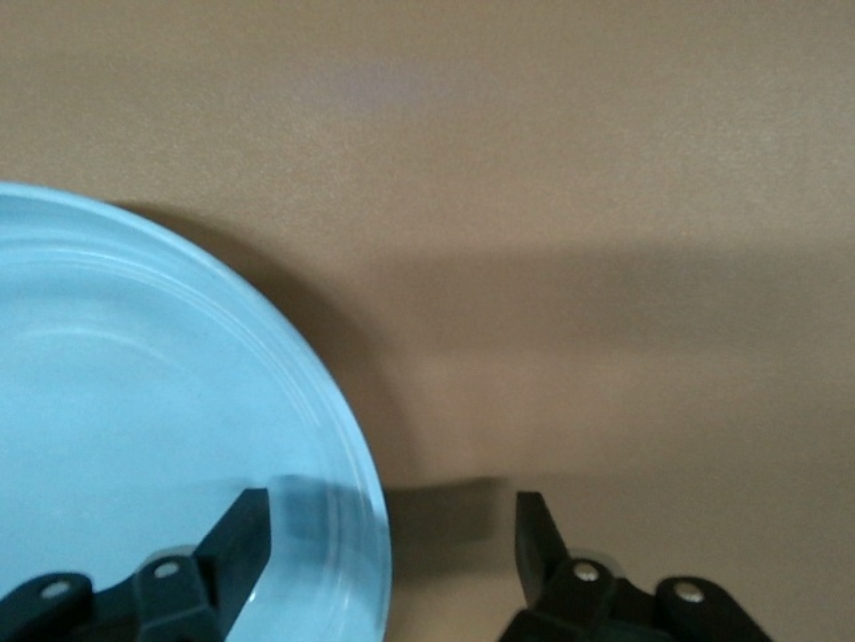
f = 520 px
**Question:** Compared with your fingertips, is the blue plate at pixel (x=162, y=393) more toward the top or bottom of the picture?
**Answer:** Top.

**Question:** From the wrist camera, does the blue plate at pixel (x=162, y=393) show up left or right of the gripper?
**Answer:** Left.

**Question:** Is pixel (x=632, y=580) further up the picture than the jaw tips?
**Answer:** No.

